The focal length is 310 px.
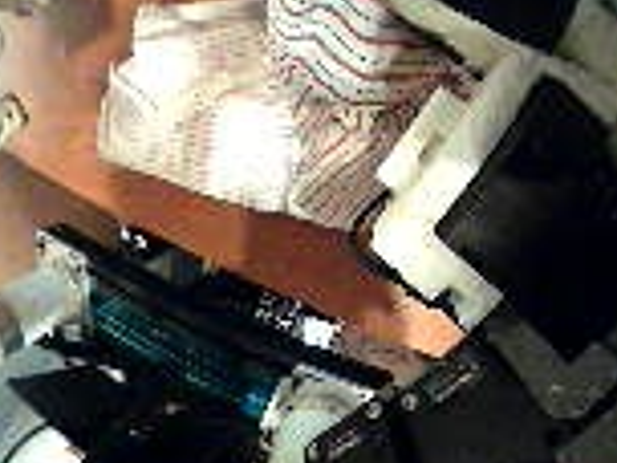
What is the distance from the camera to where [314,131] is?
205mm

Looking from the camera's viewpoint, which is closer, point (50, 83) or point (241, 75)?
point (241, 75)

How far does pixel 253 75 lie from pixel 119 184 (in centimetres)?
18.9

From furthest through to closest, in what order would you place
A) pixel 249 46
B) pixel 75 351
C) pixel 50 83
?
pixel 75 351
pixel 50 83
pixel 249 46

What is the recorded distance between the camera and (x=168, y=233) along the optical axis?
28.7 cm

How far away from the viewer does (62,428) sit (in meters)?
0.301

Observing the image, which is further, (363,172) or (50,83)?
(50,83)

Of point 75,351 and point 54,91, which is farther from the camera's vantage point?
point 75,351

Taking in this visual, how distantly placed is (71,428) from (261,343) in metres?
0.313

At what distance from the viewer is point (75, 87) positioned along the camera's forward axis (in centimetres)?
26.2

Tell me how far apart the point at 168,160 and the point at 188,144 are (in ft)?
0.093

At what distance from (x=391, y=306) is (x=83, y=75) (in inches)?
15.53

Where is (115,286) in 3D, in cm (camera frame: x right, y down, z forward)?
(-28.5, 8.6, 40.2)

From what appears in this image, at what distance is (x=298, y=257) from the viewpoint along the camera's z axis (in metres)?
0.264

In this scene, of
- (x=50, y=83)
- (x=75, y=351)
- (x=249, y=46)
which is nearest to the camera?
(x=249, y=46)

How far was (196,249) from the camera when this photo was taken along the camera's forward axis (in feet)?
0.934

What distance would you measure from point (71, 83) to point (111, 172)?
0.123 m

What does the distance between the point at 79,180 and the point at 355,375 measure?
412 mm

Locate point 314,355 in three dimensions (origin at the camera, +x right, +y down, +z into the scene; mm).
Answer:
(9, 160, 382)

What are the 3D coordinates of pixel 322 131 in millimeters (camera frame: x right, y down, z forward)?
(10, -68, 205)

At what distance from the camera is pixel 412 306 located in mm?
255

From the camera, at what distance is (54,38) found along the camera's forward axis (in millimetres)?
250

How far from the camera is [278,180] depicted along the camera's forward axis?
0.223 metres
